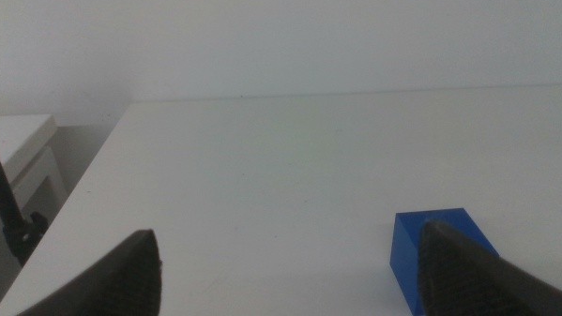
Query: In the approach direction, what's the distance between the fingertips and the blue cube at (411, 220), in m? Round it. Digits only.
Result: 0.16
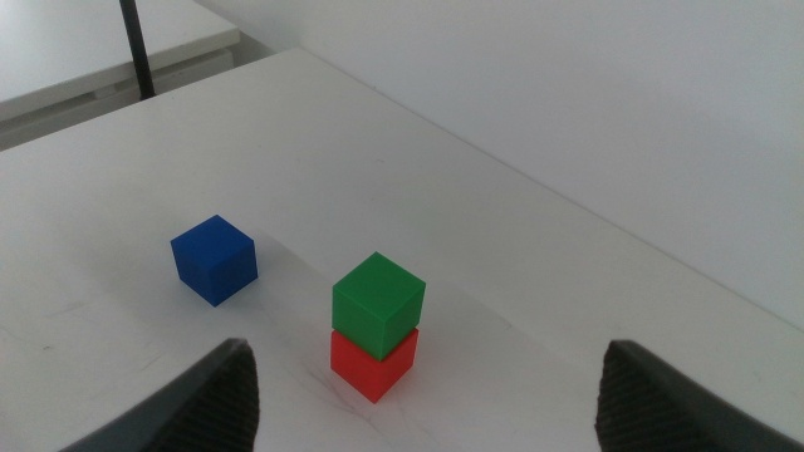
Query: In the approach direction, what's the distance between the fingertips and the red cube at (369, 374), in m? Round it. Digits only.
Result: 0.28
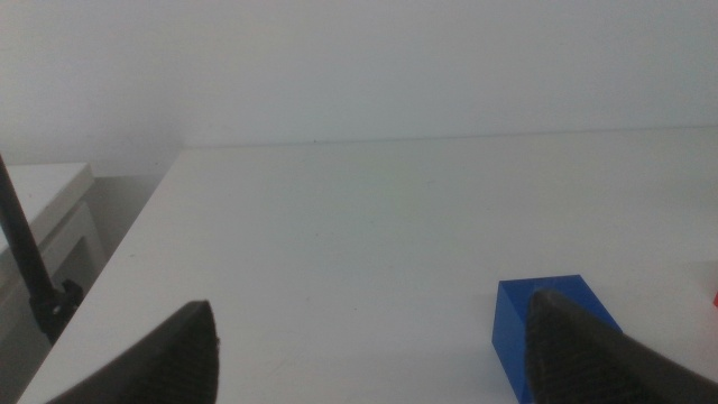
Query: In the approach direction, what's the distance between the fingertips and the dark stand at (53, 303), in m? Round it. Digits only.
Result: 0.28
